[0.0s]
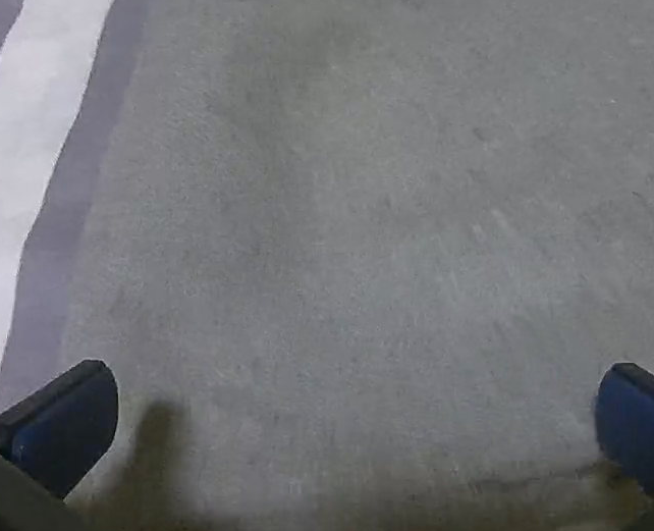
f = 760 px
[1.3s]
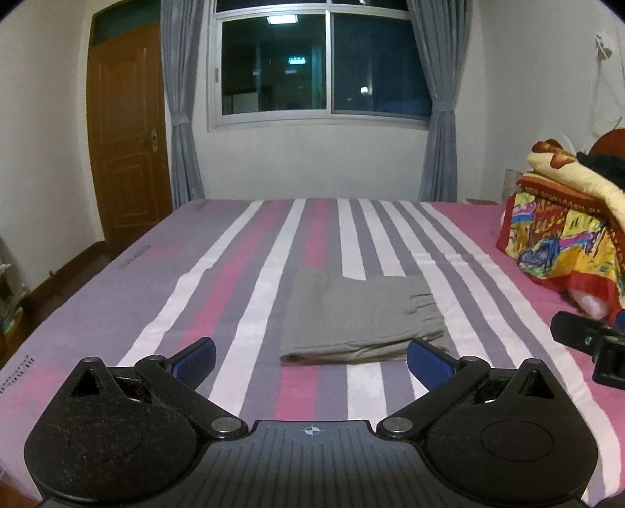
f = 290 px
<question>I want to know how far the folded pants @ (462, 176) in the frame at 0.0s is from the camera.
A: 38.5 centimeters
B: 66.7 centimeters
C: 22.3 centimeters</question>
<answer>C</answer>
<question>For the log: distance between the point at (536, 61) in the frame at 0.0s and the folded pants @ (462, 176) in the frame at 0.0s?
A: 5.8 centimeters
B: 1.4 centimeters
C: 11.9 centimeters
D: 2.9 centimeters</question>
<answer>A</answer>
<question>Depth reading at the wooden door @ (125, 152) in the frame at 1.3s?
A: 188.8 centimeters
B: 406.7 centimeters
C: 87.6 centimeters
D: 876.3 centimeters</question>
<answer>A</answer>
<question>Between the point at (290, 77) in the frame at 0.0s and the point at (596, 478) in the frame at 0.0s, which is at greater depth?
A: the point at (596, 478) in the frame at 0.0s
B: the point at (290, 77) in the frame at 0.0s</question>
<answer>B</answer>
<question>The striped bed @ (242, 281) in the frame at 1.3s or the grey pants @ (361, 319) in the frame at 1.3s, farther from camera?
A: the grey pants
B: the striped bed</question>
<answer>B</answer>
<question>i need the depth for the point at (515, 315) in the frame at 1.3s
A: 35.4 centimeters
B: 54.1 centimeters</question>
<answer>B</answer>
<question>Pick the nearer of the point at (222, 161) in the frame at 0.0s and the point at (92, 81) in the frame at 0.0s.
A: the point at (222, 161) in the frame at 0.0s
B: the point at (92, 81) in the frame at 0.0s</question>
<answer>A</answer>
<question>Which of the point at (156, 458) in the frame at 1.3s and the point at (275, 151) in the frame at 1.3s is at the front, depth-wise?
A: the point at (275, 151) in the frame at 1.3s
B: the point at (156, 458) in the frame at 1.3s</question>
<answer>B</answer>
